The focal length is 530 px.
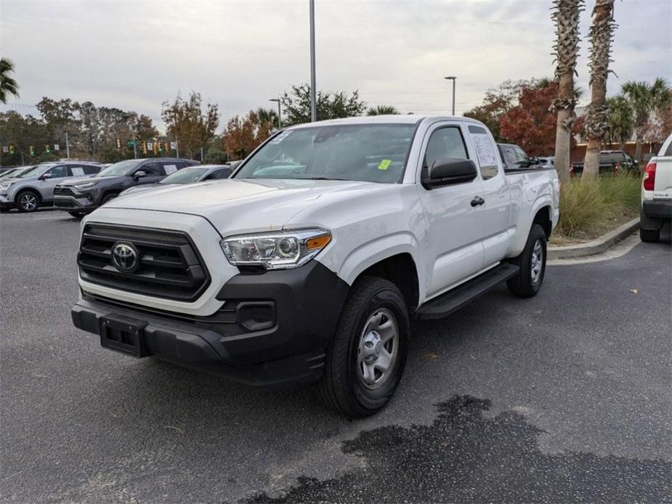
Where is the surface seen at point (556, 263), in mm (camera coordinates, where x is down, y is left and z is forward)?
(177, -3245, 7844)

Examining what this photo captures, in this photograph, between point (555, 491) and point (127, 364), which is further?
point (127, 364)

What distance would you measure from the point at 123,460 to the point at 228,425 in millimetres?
606

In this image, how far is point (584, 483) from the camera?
2.63 m

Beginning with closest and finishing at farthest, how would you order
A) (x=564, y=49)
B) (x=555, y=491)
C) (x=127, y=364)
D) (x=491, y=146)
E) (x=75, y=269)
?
(x=555, y=491) < (x=127, y=364) < (x=491, y=146) < (x=75, y=269) < (x=564, y=49)

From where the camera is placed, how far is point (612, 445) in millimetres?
2975

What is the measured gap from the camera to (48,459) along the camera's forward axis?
284cm

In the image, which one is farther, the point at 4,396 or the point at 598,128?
the point at 598,128

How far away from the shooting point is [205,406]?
3.43 metres

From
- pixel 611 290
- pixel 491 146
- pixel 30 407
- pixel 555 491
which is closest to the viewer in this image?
pixel 555 491

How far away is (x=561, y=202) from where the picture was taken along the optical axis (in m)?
9.88

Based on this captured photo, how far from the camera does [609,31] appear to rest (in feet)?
41.0

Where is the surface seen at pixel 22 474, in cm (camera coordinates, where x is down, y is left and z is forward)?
(113, 159, 271)

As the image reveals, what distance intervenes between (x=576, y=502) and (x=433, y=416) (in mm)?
982

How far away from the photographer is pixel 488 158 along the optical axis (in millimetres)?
5035

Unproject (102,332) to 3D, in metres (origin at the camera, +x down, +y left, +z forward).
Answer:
(0.45, 1.32, 3.01)

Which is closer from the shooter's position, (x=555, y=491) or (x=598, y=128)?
(x=555, y=491)

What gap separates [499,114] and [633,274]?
3487cm

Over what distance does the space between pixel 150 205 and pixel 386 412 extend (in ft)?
6.29

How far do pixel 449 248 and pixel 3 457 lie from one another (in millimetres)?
3112

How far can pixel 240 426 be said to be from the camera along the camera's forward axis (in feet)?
10.4

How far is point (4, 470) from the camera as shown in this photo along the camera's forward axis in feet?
9.00

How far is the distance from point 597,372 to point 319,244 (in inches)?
99.6
